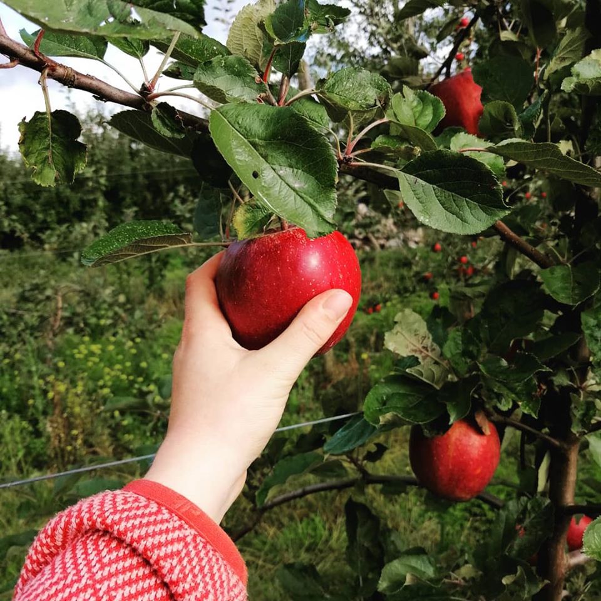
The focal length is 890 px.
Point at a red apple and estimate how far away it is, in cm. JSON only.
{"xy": [283, 282], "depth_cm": 50.2}
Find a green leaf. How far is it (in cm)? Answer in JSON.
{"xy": [280, 162], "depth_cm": 39.8}
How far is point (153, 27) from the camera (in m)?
0.342
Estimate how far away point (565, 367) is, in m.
0.635
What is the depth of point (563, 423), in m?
0.650
